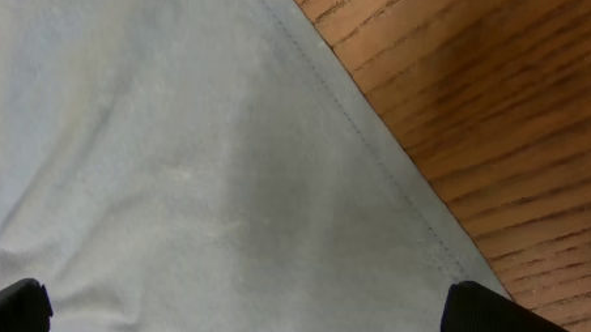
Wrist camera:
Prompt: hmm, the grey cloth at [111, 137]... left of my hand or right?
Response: left

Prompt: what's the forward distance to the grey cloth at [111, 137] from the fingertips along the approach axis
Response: 0.109 m

